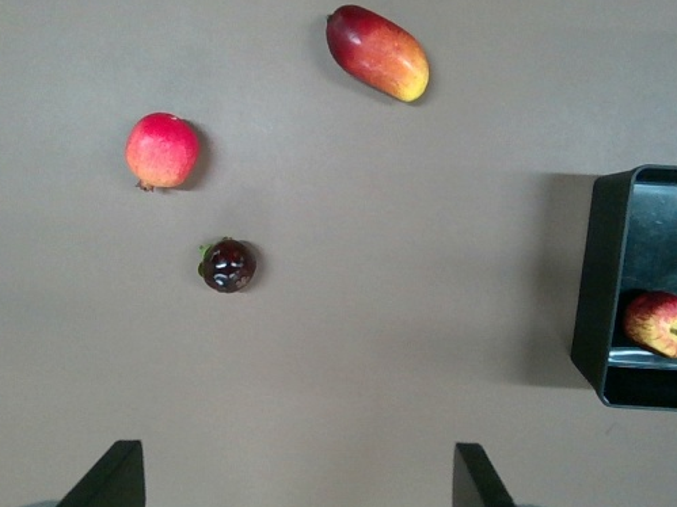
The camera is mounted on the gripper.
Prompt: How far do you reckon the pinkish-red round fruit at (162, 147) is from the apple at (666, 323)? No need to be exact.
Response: It comes to 560mm.

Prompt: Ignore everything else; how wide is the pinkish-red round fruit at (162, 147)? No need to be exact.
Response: 79mm or so.

